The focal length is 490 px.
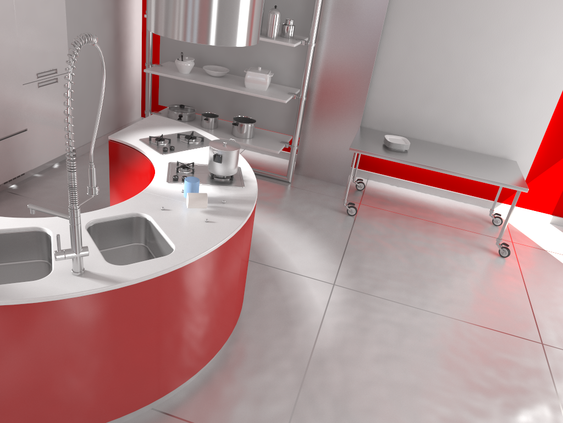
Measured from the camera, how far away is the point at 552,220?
5.20 metres

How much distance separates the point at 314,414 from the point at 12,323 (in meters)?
1.57

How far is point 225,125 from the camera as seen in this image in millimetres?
5234

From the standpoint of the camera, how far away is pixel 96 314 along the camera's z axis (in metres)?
1.96

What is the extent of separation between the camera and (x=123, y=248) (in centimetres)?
249

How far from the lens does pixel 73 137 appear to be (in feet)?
16.0

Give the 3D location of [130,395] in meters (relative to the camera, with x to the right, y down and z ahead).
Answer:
(-0.71, 0.86, 2.29)

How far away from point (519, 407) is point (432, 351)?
570 millimetres

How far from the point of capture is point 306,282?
12.0ft

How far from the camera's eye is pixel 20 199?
4.11 m

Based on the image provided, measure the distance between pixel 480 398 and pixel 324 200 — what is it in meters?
2.50

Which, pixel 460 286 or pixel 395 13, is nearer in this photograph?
pixel 460 286

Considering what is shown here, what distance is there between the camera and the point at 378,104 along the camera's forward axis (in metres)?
4.91

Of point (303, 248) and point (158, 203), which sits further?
point (303, 248)

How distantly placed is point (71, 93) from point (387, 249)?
3.31 m

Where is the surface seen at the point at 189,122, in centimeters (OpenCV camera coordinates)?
(-97, -94, 516)

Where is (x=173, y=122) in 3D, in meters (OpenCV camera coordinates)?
(-0.82, -0.68, 3.71)

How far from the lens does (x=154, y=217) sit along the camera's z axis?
8.03ft

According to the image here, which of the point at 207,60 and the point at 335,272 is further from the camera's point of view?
the point at 207,60

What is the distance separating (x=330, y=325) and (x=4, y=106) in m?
3.09

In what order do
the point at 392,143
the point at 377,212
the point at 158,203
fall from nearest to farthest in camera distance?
the point at 158,203, the point at 392,143, the point at 377,212

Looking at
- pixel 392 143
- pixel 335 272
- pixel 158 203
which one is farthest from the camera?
pixel 392 143

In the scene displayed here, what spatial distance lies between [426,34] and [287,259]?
2482 millimetres
